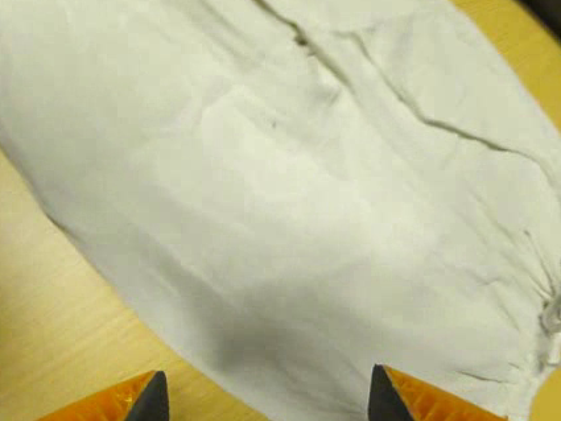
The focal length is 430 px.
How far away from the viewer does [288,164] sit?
242mm

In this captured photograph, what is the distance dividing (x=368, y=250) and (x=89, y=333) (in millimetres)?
158

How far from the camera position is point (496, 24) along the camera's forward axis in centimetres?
39.3

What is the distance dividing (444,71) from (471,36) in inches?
3.47

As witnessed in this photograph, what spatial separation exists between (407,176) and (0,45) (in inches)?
11.53

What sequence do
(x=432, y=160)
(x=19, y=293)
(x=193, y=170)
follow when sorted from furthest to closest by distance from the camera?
(x=432, y=160) > (x=193, y=170) > (x=19, y=293)

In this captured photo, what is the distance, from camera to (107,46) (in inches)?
9.36

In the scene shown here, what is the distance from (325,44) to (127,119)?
0.501ft

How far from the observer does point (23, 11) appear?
23.2cm

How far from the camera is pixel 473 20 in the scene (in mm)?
375

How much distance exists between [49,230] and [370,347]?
0.184 m

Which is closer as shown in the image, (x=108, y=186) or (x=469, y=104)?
(x=108, y=186)

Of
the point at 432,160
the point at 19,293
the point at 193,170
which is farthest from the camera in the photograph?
the point at 432,160

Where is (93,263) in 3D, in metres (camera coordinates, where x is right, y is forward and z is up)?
(-0.094, 0.196, -0.030)

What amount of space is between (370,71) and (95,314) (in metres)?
0.253

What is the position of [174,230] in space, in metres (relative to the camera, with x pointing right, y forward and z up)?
(-0.054, 0.210, -0.012)

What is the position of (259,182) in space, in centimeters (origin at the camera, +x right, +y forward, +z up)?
(-1.2, 23.2, 1.7)

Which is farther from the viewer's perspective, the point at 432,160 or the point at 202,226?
the point at 432,160

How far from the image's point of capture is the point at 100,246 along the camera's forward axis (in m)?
0.199

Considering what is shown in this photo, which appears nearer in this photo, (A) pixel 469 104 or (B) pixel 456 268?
(B) pixel 456 268

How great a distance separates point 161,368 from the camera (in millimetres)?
186

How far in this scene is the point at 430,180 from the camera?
26.8 centimetres

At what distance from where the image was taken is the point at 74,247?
19.7 cm
